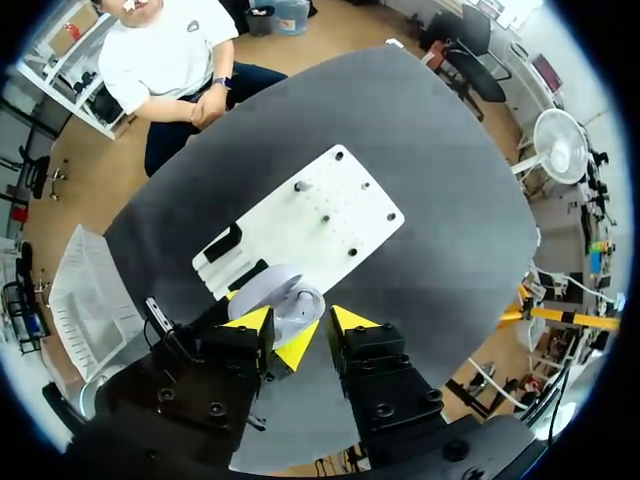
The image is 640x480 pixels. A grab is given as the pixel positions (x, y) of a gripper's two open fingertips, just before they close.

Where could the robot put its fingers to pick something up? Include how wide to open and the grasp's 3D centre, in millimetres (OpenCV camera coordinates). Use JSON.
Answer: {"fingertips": [[218, 232], [236, 256]], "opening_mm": 44, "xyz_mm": [-115, 16, 286]}

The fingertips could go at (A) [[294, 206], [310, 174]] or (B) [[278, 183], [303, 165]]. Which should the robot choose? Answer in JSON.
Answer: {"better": "A", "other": "misses"}

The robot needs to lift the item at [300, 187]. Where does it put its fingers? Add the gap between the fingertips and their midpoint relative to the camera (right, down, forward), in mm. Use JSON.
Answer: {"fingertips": [[297, 199], [306, 180]], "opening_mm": 32, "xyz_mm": [-9, -61, 296]}

